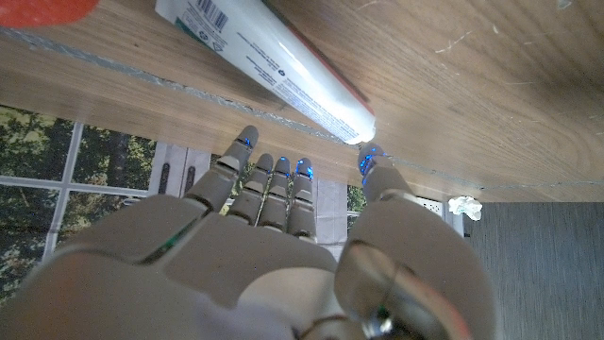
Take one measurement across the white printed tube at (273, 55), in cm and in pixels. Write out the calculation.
Actual span: about 3.4 cm
Edge pixels: (257, 80), (291, 31)
Span in pixels = sqrt((291 - 257)^2 + (80 - 31)^2) = 60 px
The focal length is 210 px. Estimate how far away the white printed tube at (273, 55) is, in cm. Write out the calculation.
Depth = focal length * actual span / span in pixels = 210 * 3.4 / 60 = 11.9 cm
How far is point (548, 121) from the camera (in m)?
0.188
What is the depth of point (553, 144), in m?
0.230
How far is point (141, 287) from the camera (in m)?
0.050
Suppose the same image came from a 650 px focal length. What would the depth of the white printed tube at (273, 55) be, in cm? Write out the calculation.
Depth = focal length * actual span / span in pixels = 650 * 3.4 / 60 = 36.8 cm
